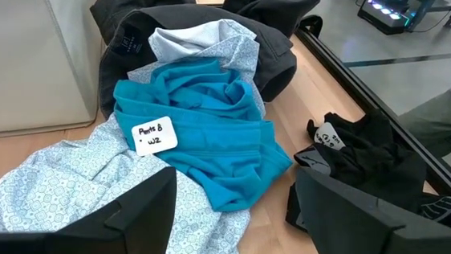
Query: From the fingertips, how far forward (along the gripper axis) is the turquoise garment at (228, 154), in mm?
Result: Close to 161 millimetres.
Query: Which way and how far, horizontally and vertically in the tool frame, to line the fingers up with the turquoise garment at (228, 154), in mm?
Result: The gripper should go 7 millimetres right and 57 millimetres down.
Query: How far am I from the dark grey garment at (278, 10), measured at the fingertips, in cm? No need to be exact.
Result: 39 centimetres.
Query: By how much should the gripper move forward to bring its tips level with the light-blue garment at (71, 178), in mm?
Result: Estimated 127 millimetres.
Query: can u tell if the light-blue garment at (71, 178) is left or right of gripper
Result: That's left.
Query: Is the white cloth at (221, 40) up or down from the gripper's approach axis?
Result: To aim directly at the white cloth at (221, 40), the end effector must shift, in its own frame, up.
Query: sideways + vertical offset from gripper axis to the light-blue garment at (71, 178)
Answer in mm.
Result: Go 146 millimetres left and 68 millimetres down.
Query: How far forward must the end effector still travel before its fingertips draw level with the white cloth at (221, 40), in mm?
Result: Still 214 millimetres.
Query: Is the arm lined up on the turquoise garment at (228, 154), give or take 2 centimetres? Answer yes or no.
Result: No.
